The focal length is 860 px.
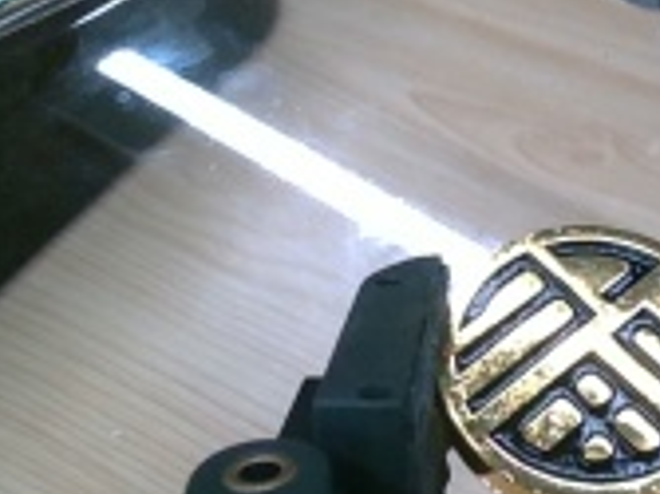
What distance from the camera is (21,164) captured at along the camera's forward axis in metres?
0.248

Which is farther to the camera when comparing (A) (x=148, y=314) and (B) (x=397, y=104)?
(B) (x=397, y=104)

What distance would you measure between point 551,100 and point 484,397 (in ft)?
0.666

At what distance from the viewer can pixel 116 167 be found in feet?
0.908

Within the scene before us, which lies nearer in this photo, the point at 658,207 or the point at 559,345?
the point at 559,345

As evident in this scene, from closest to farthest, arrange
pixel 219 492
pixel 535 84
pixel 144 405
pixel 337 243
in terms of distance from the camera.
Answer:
pixel 219 492, pixel 144 405, pixel 337 243, pixel 535 84

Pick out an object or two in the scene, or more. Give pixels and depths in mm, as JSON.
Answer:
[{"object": "gold knob", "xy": [598, 381], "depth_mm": 83}]

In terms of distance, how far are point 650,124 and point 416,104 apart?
0.075 metres

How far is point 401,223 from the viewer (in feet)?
0.825

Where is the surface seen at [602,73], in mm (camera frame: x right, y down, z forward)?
(90, -58, 275)

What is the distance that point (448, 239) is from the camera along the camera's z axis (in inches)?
9.63

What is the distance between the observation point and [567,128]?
26.2cm

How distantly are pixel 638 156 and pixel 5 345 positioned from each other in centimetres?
18.6

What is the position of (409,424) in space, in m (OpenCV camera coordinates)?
(0.007, 0.015, 0.072)

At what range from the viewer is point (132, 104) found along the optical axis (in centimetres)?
28.3

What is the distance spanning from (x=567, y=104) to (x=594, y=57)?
25 mm

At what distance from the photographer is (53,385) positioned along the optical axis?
9.43 inches

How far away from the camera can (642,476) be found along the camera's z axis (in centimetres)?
7.7
